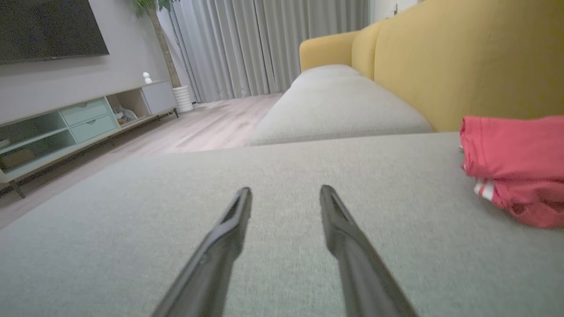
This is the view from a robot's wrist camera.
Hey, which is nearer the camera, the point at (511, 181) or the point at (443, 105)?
point at (511, 181)
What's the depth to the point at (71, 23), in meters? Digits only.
1.90
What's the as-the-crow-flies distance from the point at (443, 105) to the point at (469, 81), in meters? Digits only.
0.09
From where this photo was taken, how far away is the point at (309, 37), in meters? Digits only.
3.23
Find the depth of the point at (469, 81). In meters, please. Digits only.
0.49
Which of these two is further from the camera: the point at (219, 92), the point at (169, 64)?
point at (219, 92)
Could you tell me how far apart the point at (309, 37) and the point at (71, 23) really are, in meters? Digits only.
2.80
